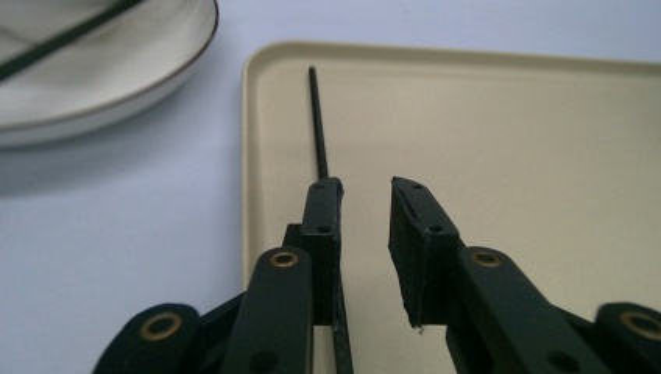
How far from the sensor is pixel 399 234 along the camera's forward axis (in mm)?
87

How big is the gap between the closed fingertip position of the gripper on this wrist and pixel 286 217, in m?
0.047

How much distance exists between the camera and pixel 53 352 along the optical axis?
0.361 feet

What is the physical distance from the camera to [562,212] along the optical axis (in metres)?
0.178

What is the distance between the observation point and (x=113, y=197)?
0.478 feet

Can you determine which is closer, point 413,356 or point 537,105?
point 413,356

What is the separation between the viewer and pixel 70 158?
154mm

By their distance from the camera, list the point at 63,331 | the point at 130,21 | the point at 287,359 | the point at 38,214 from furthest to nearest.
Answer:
the point at 130,21, the point at 38,214, the point at 63,331, the point at 287,359

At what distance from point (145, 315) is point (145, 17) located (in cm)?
20.9

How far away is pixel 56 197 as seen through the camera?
0.142m

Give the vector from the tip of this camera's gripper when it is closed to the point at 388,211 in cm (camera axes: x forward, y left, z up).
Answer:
(4.7, -1.8, -0.4)

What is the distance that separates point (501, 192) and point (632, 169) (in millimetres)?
102

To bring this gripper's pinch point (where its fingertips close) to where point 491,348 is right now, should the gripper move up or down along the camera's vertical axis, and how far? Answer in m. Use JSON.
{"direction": "down", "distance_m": 0.018}

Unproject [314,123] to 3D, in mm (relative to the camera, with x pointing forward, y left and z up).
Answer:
(187, 9, 35)

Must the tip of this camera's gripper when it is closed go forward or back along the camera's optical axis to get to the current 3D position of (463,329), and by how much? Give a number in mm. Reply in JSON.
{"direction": "back", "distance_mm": 46}

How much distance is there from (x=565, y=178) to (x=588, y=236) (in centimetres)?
3.8

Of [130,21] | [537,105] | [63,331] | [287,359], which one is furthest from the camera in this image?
[537,105]

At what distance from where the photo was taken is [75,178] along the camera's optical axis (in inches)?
5.84

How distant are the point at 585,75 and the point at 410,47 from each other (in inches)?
6.05

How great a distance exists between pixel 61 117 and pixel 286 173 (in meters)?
0.091

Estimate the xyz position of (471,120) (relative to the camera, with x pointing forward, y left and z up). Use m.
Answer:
(0.212, -0.088, 0.042)

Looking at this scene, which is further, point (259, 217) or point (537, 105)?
point (537, 105)

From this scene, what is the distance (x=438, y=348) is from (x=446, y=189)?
0.079m

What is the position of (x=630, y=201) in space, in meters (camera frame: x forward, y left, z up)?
(0.191, -0.171, -0.008)

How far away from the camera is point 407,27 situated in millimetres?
274

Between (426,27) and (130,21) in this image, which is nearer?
(130,21)

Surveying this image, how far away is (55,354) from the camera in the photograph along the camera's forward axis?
11.0 centimetres
